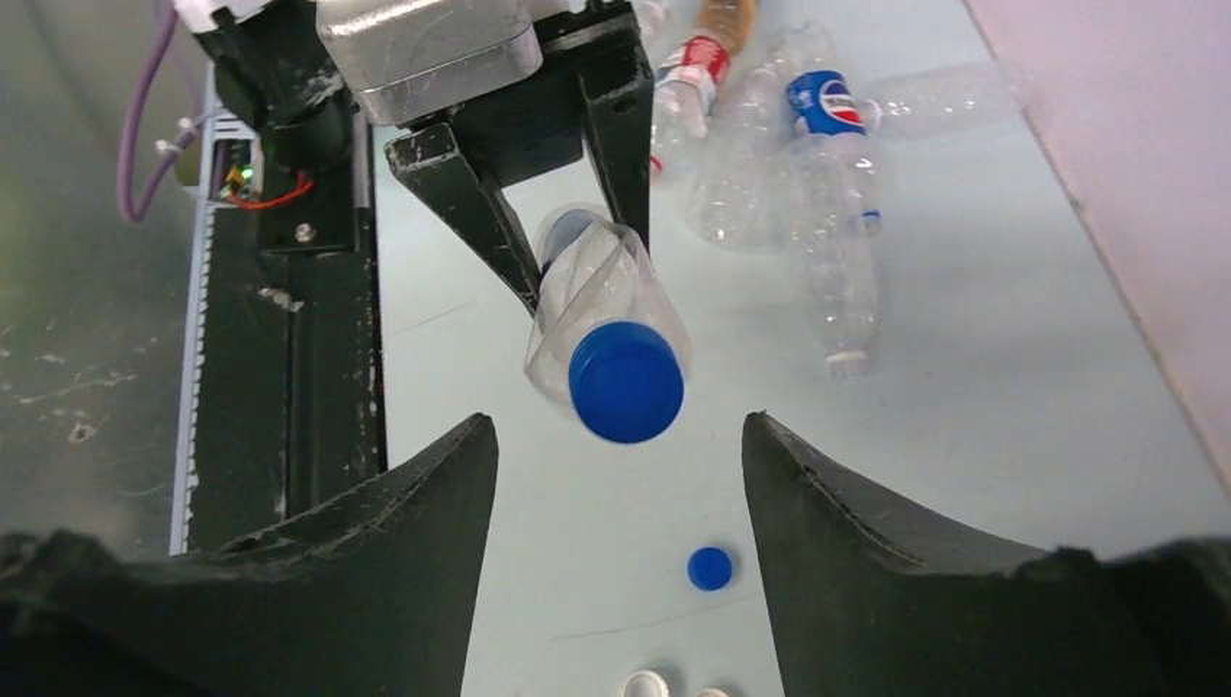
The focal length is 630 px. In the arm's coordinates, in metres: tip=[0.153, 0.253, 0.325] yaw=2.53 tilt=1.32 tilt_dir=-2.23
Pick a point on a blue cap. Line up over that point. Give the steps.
Blue cap: pixel (626, 378)
Spot straight below the gripper: (614, 431)
Error right in the picture ≈ 0.002 m
Error up in the picture ≈ 0.011 m
Picture right, in the arm's axes = (cos(yaw), sin(yaw)) = (cos(2.53), sin(2.53)) = (-0.819, 0.574)
Picture up, in the arm's axes = (-sin(yaw), cos(yaw)) = (-0.574, -0.819)
Move = error right * picture right + error up * picture up = 0.002 * (-0.819, 0.574) + 0.011 * (-0.574, -0.819) = (-0.008, -0.008) m
Goal = tip + move = (0.153, 0.253) + (-0.008, -0.008) = (0.145, 0.245) m
Distance to move = sqrt((-0.008)^2 + (-0.008)^2) = 0.011 m
Lined up to begin with (within 0.02 m)? 0.011 < 0.02, so yes
